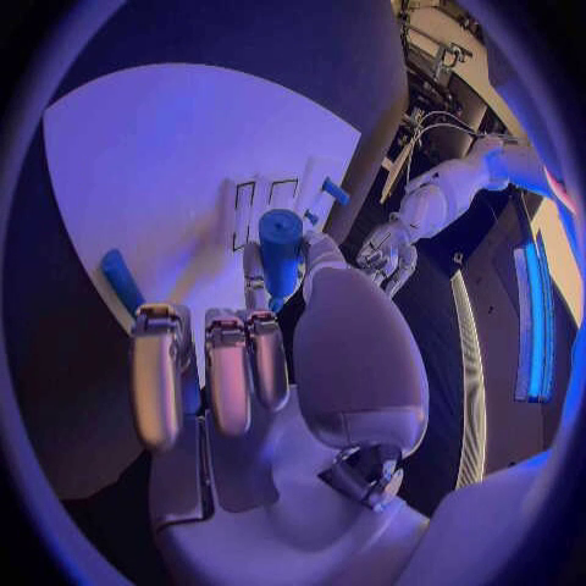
How far away does the board at (159, 172) sit from the point where this was shot? Tell me briefly. -> Around 2.8 inches.
Between the spot at (181, 241) and the spot at (321, 176), how much farther out is the latter? Answer in a sentence. -> The spot at (321, 176) is 4.7 inches farther back.
Depth estimate for the spot at (161, 247), please. Tell me briefly. -> About 3.9 inches.
I want the one farther from the camera, the spot at (170, 192) or the spot at (180, 300). Answer in a sentence. -> I think the spot at (180, 300).
what depth is the spot at (365, 119) at
Answer in a sentence. -> The spot at (365, 119) sits about 9.0 inches away.
depth from camera for the spot at (335, 133)
Answer in a sentence. -> It's 7.5 inches away.
